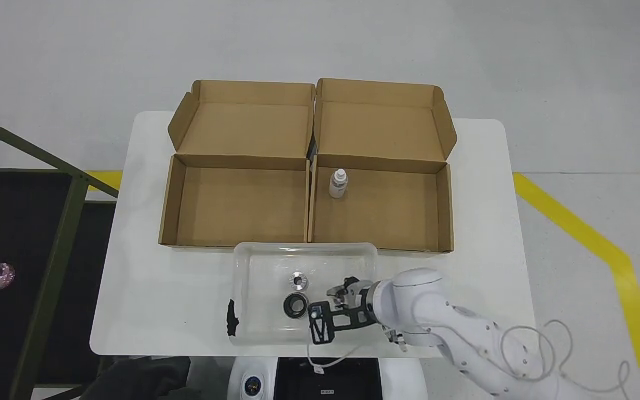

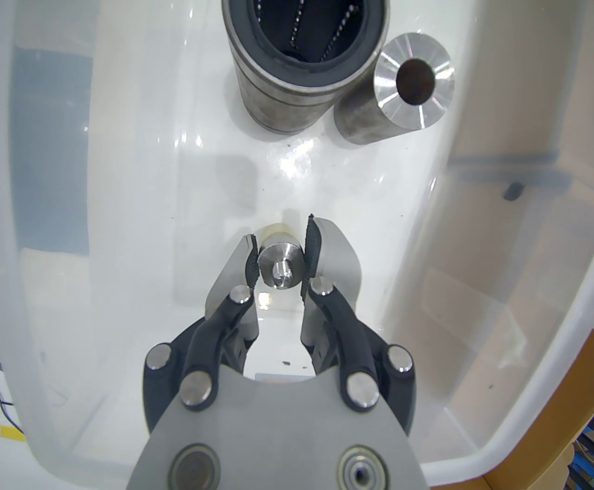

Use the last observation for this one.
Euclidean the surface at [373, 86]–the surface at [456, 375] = 0.155 m
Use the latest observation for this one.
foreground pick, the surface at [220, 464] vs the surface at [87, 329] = The surface at [220, 464]
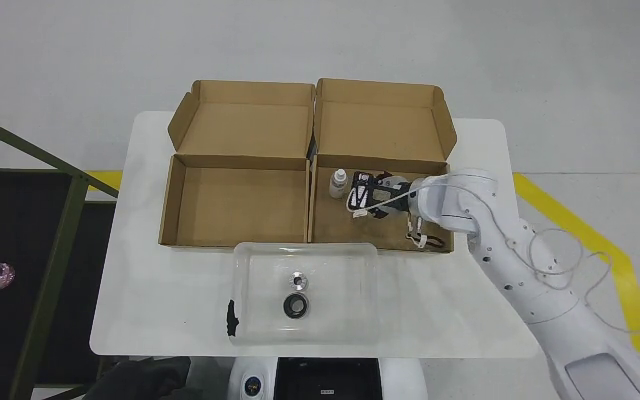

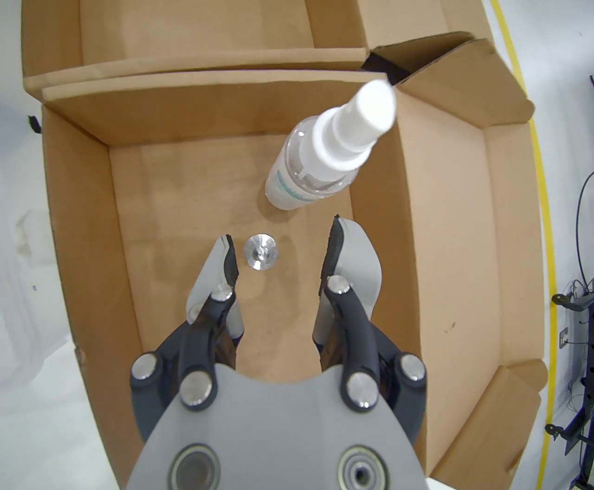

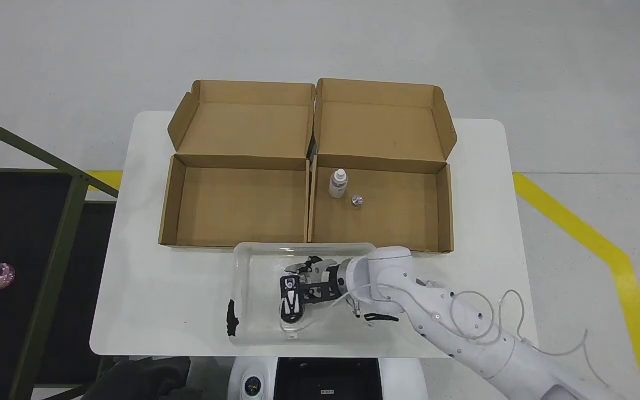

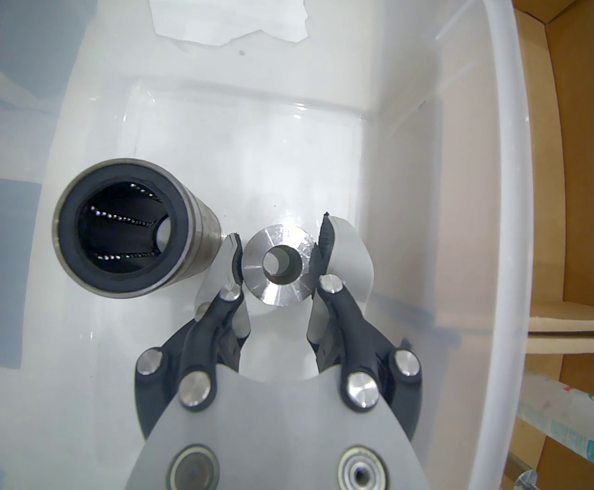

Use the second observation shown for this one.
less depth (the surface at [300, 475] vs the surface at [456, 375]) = The surface at [300, 475]
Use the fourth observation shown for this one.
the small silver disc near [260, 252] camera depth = 0.199 m
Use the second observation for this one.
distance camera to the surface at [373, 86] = 0.086 m
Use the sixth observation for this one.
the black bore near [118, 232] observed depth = 0.101 m
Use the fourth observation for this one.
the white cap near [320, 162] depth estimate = 0.092 m
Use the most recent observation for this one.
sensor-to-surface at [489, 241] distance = 0.072 m
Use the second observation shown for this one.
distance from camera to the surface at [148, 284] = 0.152 m
